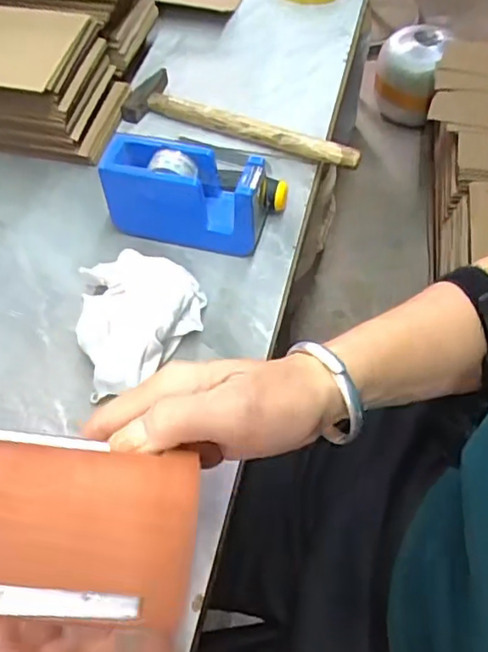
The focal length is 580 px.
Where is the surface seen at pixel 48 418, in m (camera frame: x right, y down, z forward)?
(-0.140, 0.066, 0.424)

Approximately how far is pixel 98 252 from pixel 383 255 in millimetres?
1025

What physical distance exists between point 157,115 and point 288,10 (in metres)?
0.23

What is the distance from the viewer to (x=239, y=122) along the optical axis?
562mm

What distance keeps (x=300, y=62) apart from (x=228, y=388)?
0.47 m

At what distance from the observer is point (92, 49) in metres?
0.56

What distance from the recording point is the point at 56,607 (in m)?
0.25

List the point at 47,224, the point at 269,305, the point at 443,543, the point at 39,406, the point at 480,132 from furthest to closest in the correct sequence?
the point at 480,132
the point at 47,224
the point at 269,305
the point at 39,406
the point at 443,543

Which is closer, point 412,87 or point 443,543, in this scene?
point 443,543

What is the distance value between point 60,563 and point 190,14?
1.979 feet

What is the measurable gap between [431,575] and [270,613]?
19.4cm

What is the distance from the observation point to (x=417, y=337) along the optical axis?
328 millimetres

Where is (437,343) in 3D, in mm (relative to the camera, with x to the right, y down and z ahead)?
(110, 10, 330)

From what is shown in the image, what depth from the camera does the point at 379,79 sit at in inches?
56.57

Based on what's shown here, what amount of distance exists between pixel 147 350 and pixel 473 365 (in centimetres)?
21.5

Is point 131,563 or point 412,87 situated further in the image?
point 412,87

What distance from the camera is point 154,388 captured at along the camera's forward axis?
29.7 cm

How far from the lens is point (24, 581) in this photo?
23.5 cm

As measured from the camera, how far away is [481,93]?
119.2 centimetres

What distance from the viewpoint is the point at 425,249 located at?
141.0 cm

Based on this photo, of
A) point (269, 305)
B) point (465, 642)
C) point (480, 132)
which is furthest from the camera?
point (480, 132)

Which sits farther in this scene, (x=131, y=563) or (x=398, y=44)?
(x=398, y=44)

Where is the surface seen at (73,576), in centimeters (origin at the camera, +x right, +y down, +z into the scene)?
(-6.8, 10.0, 23.8)
